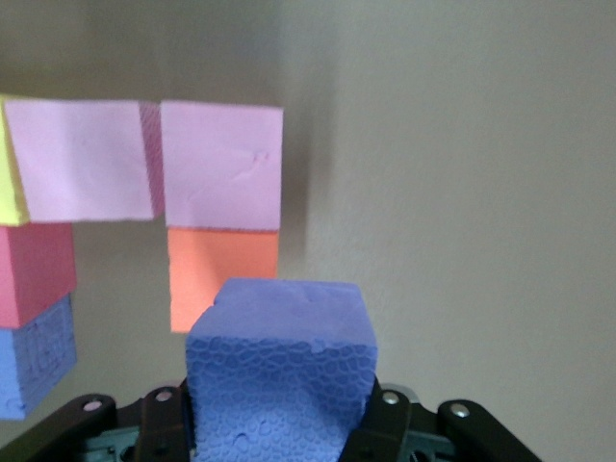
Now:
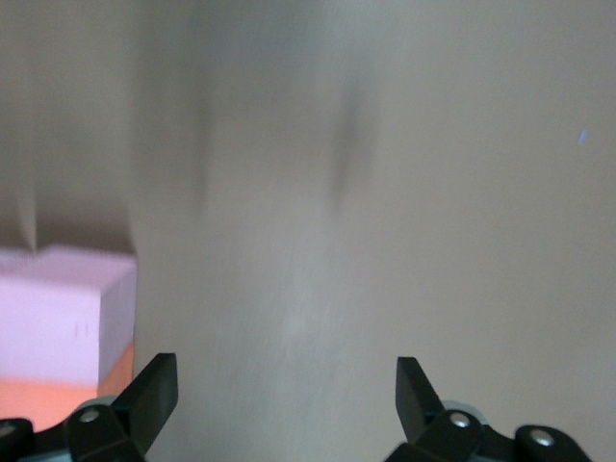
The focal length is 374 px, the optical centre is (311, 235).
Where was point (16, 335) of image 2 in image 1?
[193, 165]
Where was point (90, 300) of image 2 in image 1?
[272, 117]
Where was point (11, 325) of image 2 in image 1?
[186, 153]
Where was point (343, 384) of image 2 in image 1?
[510, 240]
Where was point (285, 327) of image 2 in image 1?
[449, 175]
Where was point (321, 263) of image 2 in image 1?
[490, 92]
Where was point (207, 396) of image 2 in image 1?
[363, 265]
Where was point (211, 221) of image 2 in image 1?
[367, 50]
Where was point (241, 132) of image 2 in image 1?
out of view
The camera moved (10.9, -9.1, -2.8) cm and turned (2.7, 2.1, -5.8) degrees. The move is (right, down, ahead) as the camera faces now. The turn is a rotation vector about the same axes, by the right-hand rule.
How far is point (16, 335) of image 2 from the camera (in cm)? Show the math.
Same point in image 1: (193, 165)
Lens distortion: small
With the camera's turn undone = (193, 165) rotated by (-2.7, -2.1, 5.8) degrees = (186, 170)
Shift in x = 186 - 16 = 170 px
Pixels from centre = 186 - 311 = -125 px
Depth = (focal length * move right - pixels from centre * move ahead) / shift = (374 * 10.9 - (-125) * (-2.8)) / 170 = (4076.6 - 350) / 170 = 3726.6 / 170 = 21.9 cm
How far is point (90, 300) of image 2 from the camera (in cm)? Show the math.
Same point in image 1: (272, 117)
Lens distortion: small
With the camera's turn undone = (272, 117) rotated by (-2.7, -2.1, 5.8) degrees = (270, 132)
Shift in x = 270 - 90 = 180 px
Pixels from centre = 270 - 311 = -41 px
Depth = (focal length * move right - pixels from centre * move ahead) / shift = (374 * 10.9 - (-41) * (-2.8)) / 180 = (4076.6 - 114.8) / 180 = 3961.8 / 180 = 22.0 cm
